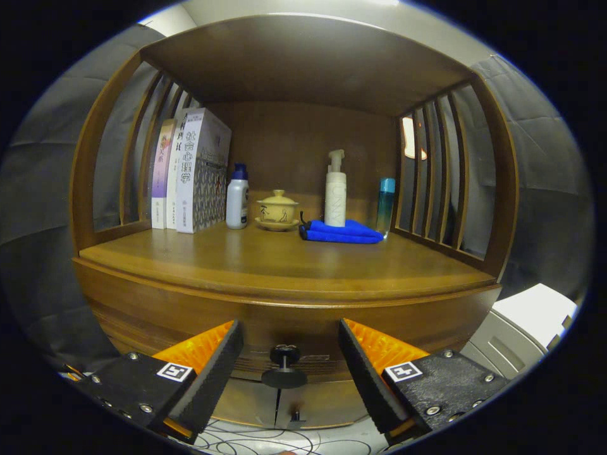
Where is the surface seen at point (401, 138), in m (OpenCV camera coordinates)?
(0.257, -0.266, 0.446)

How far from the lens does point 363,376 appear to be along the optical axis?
75 millimetres

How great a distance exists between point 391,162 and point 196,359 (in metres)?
0.572

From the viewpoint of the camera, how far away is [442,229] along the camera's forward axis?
0.310m

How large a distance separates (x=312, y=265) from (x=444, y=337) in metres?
0.190

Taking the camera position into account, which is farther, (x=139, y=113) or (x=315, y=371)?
(x=139, y=113)

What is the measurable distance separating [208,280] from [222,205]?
1.054ft

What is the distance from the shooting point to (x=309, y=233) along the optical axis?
329 millimetres

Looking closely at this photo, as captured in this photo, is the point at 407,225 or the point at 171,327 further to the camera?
the point at 407,225

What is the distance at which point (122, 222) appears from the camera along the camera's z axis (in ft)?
0.752

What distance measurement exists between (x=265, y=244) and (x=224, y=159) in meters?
0.267

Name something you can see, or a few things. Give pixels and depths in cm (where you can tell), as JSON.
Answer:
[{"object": "white pump bottle", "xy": [335, 189], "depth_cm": 40.6}, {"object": "small catch", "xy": [296, 416]}, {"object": "blue cap", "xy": [240, 172], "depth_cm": 35.4}, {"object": "slim blue bottle", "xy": [386, 203], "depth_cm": 41.2}, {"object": "drawer", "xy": [285, 325], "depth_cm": 14.3}, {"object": "countertop", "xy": [285, 266], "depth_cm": 20.6}]

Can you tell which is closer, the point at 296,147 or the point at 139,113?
the point at 139,113

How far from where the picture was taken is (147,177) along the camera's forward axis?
27.7 centimetres

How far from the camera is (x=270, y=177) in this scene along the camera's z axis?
47.1 centimetres

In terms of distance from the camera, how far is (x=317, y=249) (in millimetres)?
282

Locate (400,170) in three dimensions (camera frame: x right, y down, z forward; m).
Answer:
(0.246, -0.166, 0.465)

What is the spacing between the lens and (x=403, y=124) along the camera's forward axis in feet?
1.432
